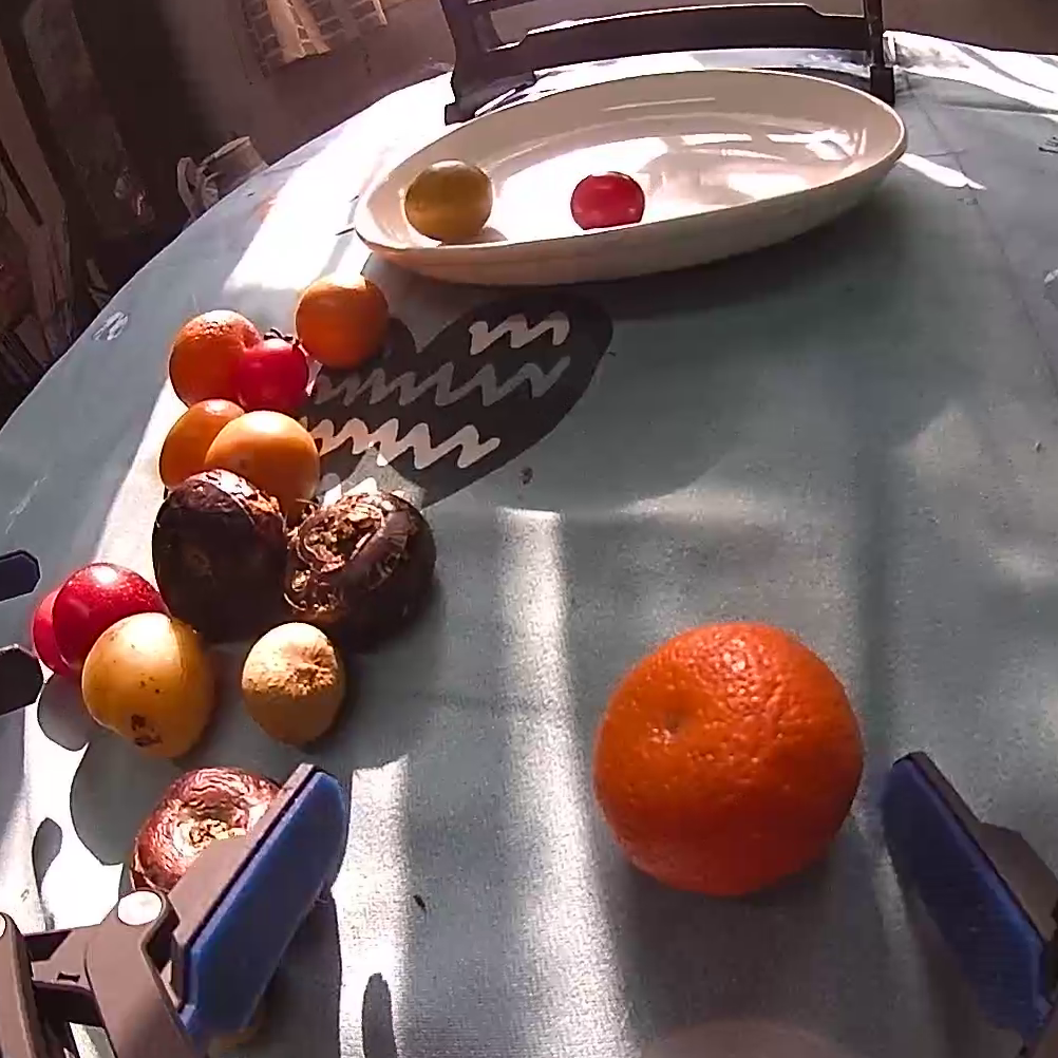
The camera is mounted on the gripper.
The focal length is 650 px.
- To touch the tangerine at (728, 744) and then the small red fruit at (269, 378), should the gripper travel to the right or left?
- Left
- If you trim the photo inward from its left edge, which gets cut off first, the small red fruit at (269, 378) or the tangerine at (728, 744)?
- The small red fruit
